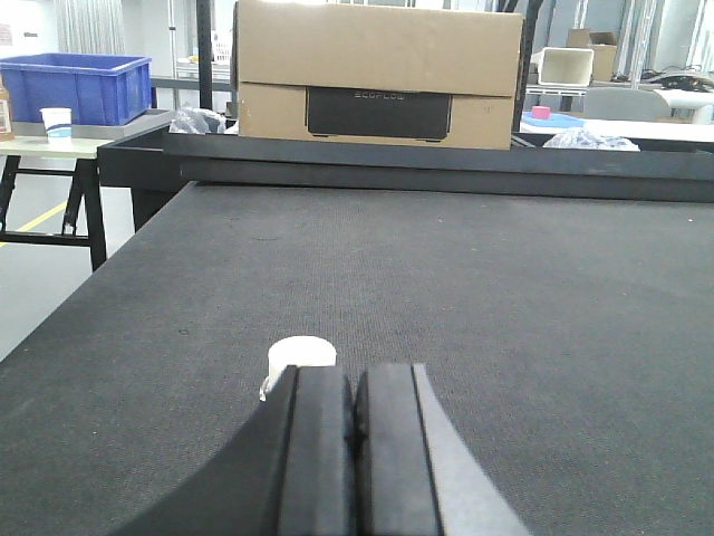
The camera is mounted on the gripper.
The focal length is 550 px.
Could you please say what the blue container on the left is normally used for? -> Storing or carrying things
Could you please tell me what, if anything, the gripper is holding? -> Nothing that can be seen
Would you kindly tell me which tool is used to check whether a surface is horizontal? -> A spirit level
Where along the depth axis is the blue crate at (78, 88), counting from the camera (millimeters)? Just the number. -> 1272
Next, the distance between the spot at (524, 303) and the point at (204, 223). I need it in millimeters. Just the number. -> 425
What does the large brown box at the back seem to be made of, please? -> Cardboard
